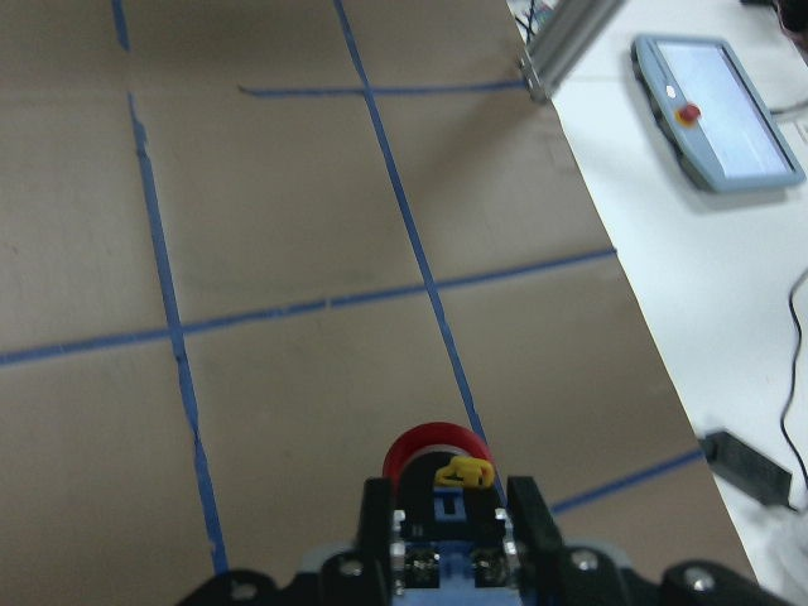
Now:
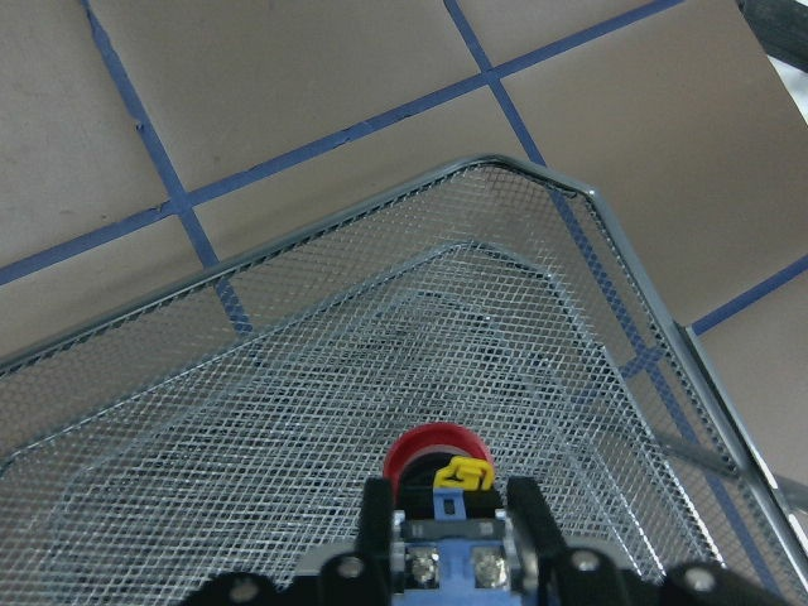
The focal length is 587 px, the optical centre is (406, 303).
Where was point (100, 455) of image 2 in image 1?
out of view
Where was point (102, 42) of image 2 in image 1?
[202, 468]
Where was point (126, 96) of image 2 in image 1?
[210, 523]
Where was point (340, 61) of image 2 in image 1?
hidden
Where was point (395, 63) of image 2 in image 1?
hidden
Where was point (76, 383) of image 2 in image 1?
out of view
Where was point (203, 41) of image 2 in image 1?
[284, 476]
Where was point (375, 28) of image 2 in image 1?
hidden
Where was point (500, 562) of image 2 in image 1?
moved
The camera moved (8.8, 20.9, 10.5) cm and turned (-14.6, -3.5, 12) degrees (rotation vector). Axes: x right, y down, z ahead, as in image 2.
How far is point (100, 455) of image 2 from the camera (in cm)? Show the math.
Match in image 1: out of view, so can't triangulate
Depth by eye ≈ 34.2 cm
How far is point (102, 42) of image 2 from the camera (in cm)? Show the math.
Match in image 1: (202, 468)
Lens distortion: small
Corrected for the turn = (202, 468) rotated by (14.6, 3.5, -12) degrees = (270, 346)
Shift in y = 346 - 42 = 304 px
Pixels from centre = 346 - 303 = 43 px
Depth = (focal length * move down - pixels from centre * move ahead) / shift = (587 * 20.9 - 43 * 10.5) / 304 = (12268.3 - 451.5) / 304 = 11816.8 / 304 = 38.9 cm
